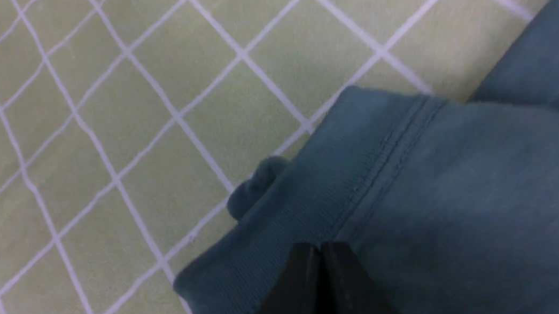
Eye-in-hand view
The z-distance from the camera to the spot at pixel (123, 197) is 0.24 m.
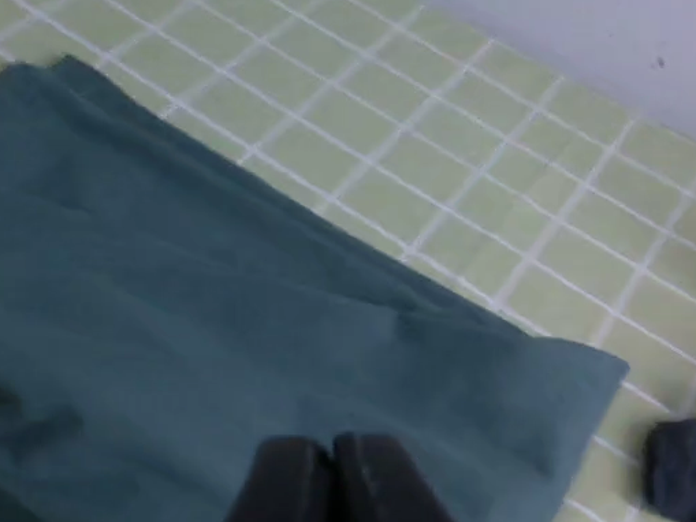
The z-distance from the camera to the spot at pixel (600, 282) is 0.67 m.
